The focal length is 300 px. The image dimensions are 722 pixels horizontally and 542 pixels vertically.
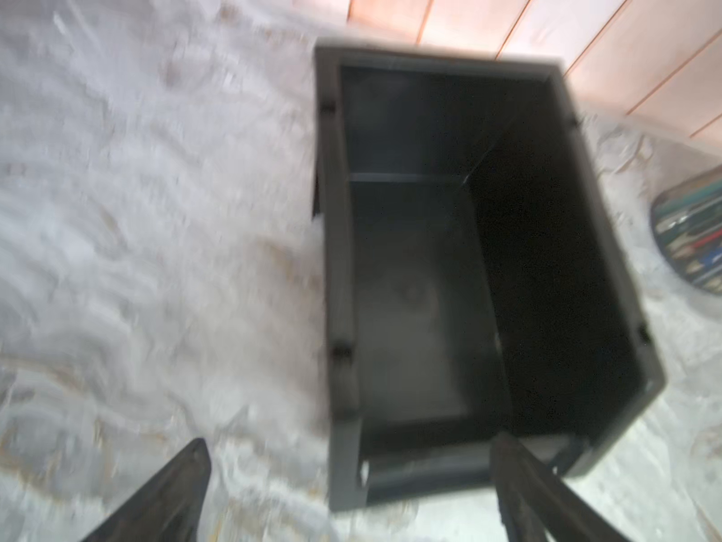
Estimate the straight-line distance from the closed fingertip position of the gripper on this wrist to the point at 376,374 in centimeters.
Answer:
7.9

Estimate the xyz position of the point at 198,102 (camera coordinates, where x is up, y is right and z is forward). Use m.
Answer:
(0.107, -0.111, 0.205)

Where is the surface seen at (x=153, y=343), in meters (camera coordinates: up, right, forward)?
(-0.036, -0.110, 0.156)

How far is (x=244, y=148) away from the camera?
0.20 metres

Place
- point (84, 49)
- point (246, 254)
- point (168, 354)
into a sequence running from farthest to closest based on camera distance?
point (84, 49) → point (246, 254) → point (168, 354)

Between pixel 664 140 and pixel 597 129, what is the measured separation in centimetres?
6.6

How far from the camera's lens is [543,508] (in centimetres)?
7.0

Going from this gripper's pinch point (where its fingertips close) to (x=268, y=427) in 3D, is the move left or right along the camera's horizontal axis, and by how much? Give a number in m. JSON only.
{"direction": "left", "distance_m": 0.044}

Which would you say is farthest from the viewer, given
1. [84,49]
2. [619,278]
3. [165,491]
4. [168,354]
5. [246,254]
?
[84,49]

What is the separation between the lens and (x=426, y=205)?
0.688 feet

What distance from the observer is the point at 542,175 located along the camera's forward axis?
0.501 feet

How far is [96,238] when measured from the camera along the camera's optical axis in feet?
0.55

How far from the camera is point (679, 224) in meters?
0.22

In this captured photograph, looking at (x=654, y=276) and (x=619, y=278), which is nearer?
(x=619, y=278)

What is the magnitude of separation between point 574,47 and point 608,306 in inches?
9.87

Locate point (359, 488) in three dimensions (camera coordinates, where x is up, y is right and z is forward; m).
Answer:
(-0.081, -0.001, 0.119)

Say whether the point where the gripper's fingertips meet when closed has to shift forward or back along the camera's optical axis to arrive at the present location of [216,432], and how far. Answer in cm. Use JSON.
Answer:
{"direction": "forward", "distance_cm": 5.6}

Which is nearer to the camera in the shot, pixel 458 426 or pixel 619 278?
pixel 619 278

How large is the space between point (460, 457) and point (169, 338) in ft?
0.50

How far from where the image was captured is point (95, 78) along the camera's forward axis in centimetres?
19.8

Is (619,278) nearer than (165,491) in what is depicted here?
No

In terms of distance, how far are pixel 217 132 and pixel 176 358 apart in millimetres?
137

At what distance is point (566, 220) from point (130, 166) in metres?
0.24

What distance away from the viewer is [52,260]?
0.16m

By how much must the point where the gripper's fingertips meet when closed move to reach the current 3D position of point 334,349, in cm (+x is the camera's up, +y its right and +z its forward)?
(2.9, -0.5, 0.3)

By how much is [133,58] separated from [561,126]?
0.27 meters

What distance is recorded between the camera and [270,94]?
0.713ft
